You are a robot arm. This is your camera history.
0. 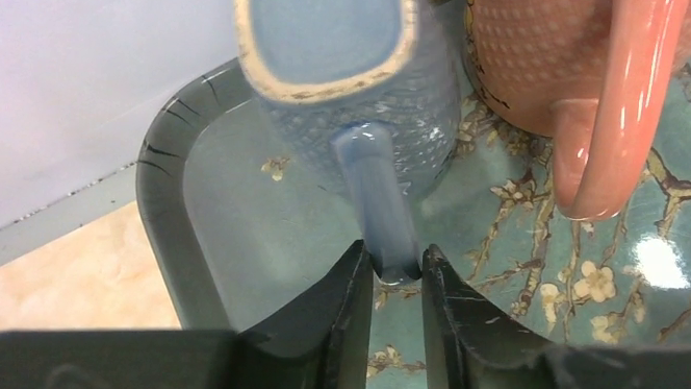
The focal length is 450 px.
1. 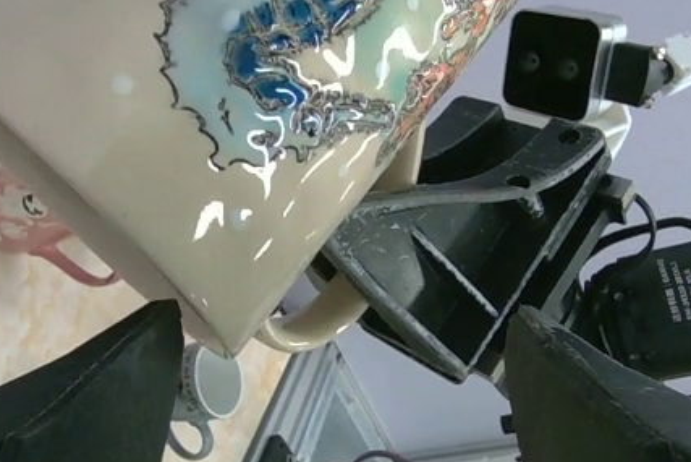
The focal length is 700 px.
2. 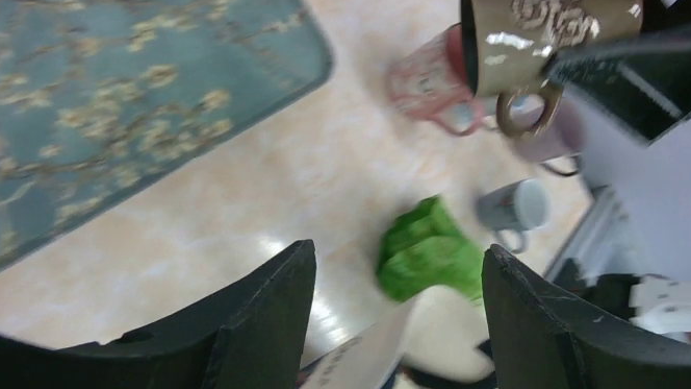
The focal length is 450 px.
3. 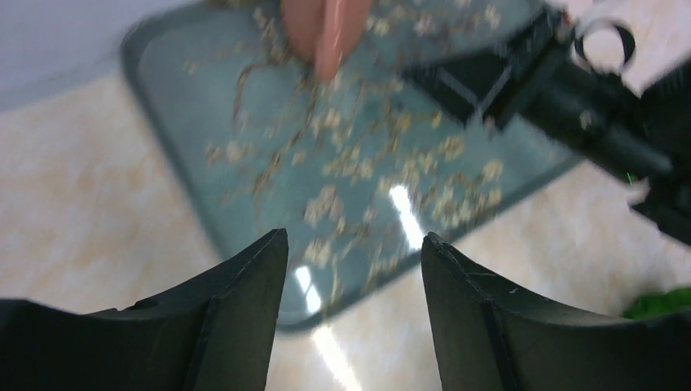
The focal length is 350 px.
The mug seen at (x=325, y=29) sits 7.5 inches from the gripper's fingertips.
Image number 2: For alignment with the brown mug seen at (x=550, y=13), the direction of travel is right.
